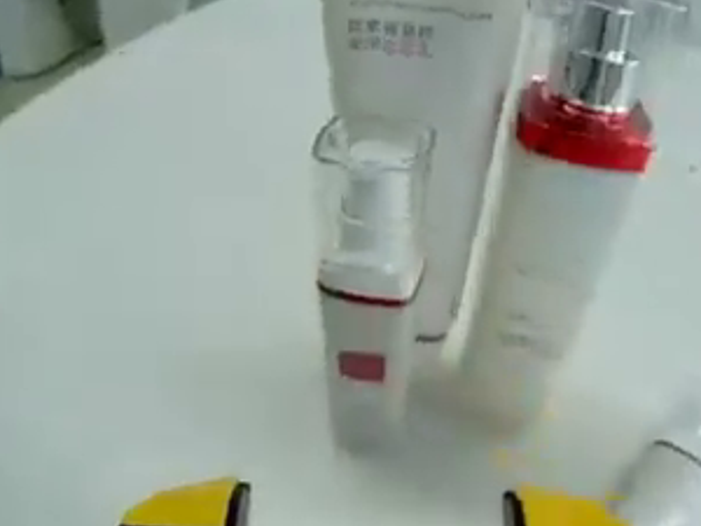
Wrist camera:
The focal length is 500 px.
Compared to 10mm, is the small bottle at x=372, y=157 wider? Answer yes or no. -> Yes.
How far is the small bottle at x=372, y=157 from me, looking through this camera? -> 120mm.
